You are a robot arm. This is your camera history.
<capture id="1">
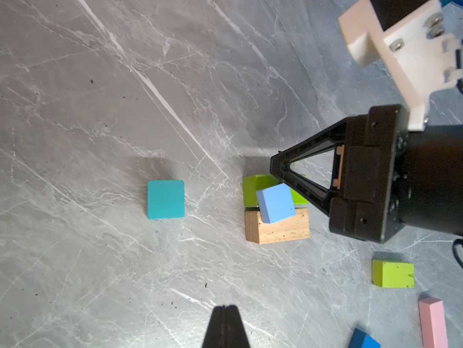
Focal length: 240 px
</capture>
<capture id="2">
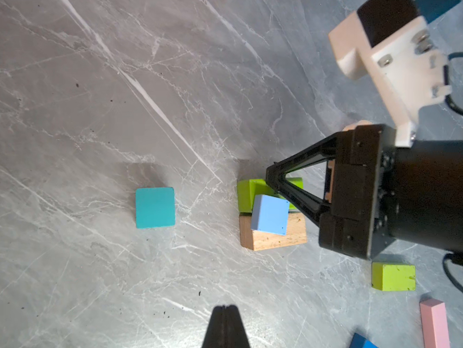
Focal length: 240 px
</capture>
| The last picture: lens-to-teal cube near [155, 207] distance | 7.4 in |
